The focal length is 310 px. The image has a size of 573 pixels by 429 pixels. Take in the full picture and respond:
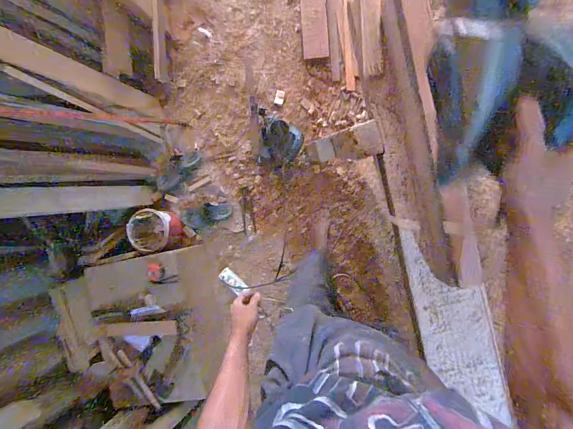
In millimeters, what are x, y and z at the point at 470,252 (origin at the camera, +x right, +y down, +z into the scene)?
(360, 74, 612)

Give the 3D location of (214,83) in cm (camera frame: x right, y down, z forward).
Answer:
(-34.2, -62.2, 148.6)

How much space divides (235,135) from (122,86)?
0.534m

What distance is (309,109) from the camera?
4.668 ft

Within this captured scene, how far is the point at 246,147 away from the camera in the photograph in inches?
57.80

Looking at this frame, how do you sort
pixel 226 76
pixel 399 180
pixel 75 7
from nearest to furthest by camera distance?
1. pixel 399 180
2. pixel 75 7
3. pixel 226 76

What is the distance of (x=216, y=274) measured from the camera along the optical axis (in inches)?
60.07

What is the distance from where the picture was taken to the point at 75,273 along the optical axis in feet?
4.055

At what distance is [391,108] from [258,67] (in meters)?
1.008

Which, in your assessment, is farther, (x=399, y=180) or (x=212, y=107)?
(x=212, y=107)

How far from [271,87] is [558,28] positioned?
4.188 ft

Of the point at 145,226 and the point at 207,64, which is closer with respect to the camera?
the point at 145,226

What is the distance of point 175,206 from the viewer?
159.4 centimetres

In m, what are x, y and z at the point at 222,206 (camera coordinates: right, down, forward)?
(-0.310, -0.040, 1.518)

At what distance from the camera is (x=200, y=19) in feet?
4.940

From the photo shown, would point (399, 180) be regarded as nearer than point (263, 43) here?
Yes

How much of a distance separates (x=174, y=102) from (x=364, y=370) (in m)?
1.499

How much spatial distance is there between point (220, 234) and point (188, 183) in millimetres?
306

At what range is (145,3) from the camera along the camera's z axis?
1399 mm

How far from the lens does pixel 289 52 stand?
1437mm

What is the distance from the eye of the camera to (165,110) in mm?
1572

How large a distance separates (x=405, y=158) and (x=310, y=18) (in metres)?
1.122

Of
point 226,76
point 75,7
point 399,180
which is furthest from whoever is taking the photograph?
point 226,76
